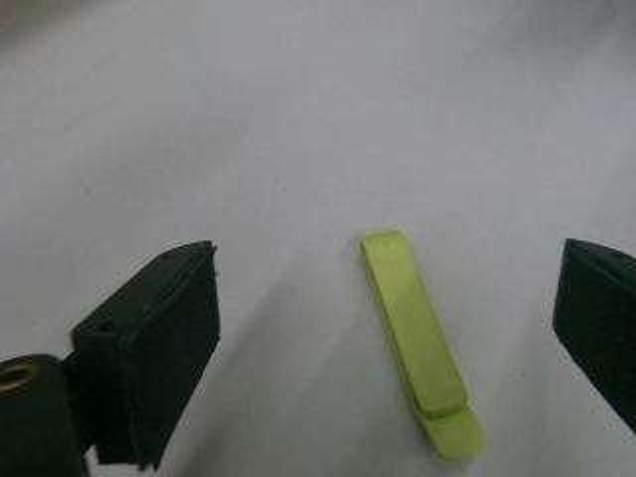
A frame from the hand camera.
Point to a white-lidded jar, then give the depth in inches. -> This image doesn't seem to have a white-lidded jar in it.
Is the lime-green clip more remote from the camera than the point at (213, 128)? -> No
